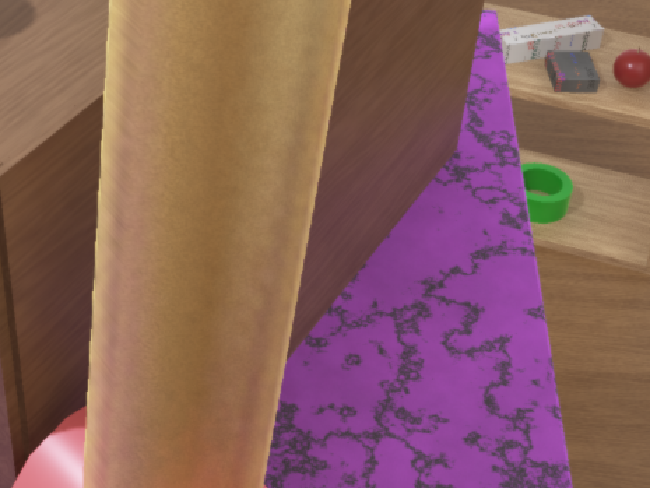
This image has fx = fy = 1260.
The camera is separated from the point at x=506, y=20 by 2.16 metres.
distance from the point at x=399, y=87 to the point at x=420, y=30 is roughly 0.03 metres
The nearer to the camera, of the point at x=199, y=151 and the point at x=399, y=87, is the point at x=199, y=151.
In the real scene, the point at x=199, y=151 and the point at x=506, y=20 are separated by 1.88 metres, point to point.
